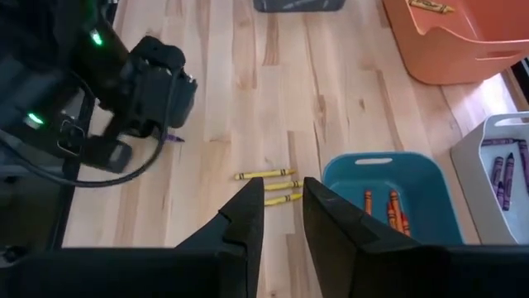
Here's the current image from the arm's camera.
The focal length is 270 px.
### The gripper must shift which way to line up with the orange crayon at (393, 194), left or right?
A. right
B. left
A.

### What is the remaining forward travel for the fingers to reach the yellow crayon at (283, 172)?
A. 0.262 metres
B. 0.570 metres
A.

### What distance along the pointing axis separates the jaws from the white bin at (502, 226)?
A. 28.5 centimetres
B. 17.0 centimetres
B.

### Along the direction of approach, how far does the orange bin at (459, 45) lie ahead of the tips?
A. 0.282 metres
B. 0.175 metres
A.

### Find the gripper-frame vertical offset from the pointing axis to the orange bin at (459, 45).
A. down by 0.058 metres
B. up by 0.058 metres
B.

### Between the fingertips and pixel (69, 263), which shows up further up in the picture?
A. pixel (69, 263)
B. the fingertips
B.

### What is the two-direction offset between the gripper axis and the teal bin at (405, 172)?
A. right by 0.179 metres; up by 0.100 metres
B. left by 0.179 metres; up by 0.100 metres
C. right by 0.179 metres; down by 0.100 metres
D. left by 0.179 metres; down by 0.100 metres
C.

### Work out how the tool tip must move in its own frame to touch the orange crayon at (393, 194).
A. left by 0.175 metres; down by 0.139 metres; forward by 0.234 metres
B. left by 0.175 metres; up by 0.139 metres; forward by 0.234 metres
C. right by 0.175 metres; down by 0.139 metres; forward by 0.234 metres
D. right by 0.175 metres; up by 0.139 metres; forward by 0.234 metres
C.

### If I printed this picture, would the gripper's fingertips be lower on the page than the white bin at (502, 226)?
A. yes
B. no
B.

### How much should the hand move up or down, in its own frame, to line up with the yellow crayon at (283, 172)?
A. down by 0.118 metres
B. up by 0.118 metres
A.

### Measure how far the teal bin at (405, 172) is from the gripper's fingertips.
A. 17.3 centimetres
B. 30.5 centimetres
B.

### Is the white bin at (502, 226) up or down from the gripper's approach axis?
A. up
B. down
B.

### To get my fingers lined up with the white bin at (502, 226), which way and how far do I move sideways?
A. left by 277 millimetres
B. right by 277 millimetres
B.

